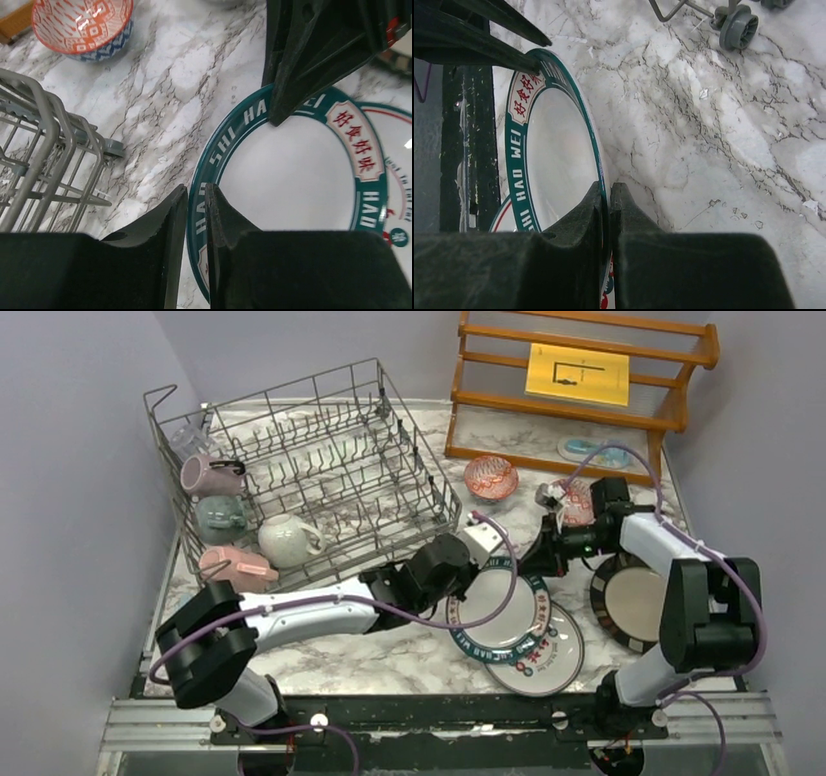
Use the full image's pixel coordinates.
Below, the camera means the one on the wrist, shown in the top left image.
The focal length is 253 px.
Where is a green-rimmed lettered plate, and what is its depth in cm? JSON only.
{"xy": [289, 174], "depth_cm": 20.3}
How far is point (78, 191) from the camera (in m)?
0.27
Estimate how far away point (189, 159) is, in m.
0.29
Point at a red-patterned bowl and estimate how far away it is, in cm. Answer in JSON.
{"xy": [80, 22], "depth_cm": 32.7}
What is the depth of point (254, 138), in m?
0.19
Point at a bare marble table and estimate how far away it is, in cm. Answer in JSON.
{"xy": [173, 96], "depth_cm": 31.0}
